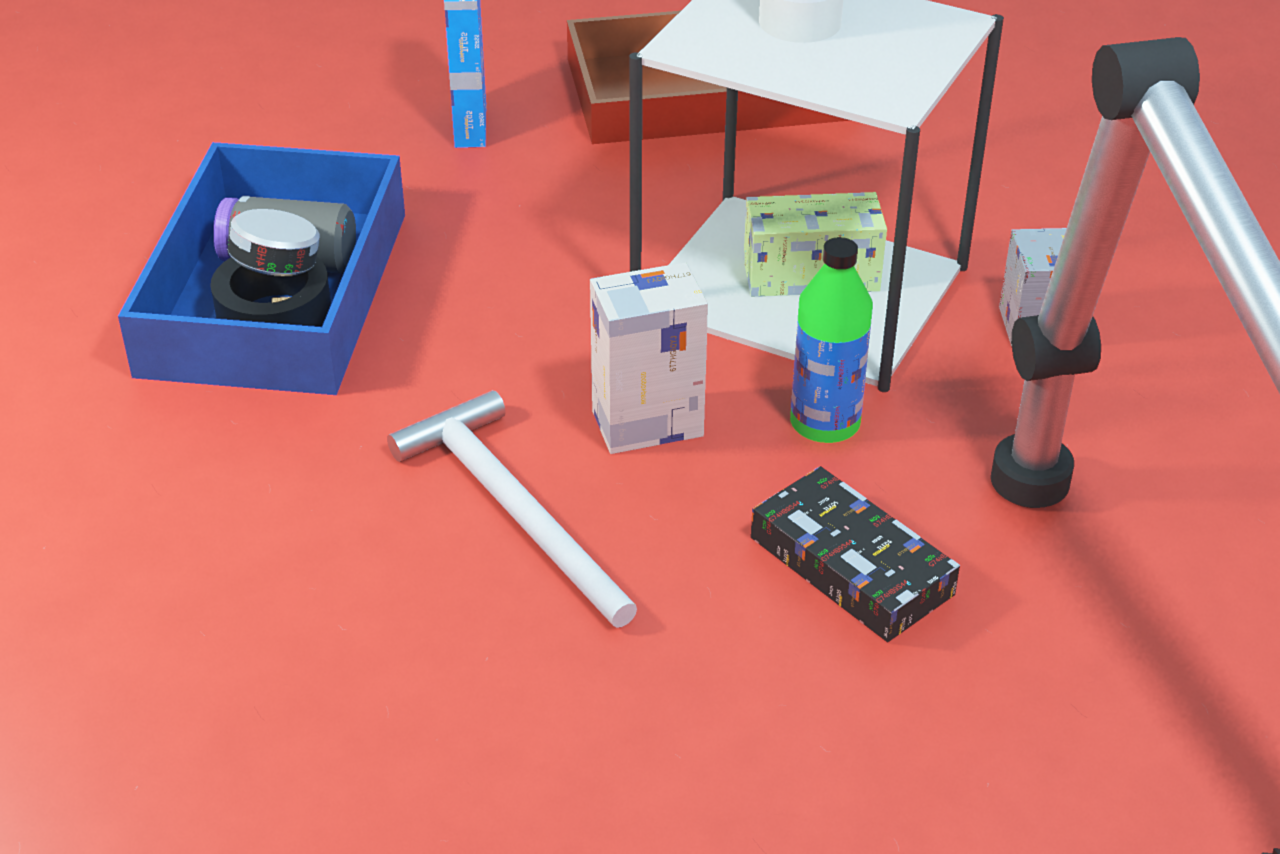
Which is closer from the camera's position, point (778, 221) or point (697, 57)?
point (697, 57)

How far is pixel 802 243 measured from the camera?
6.062ft

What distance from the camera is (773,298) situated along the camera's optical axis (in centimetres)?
188.5

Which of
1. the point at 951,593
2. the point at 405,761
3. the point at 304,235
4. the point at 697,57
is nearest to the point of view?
the point at 405,761

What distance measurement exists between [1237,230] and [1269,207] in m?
0.798

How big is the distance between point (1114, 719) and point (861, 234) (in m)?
0.575

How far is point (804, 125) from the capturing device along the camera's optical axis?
7.029ft

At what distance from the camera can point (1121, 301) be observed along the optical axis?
6.218ft

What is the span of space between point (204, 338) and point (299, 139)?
43.6 cm

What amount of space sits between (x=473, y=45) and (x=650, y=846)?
973 millimetres

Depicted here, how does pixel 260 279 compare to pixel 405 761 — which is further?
pixel 260 279

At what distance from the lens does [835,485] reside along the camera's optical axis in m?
1.634

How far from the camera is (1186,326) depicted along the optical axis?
6.118ft

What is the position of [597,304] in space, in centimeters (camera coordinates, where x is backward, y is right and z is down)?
(-165.2, -3.7, -10.7)

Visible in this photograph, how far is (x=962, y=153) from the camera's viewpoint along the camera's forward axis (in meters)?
2.099

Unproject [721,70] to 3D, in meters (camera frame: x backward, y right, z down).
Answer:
(-1.675, 0.072, -0.317)

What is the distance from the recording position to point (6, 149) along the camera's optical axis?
6.889ft
